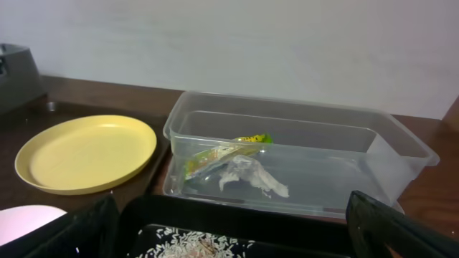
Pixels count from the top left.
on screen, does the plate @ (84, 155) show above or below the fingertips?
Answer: above
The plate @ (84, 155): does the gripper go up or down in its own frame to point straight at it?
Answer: down
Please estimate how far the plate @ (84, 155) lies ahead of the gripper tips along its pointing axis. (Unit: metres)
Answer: 0.232
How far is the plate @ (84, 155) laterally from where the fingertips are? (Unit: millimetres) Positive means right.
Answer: -220
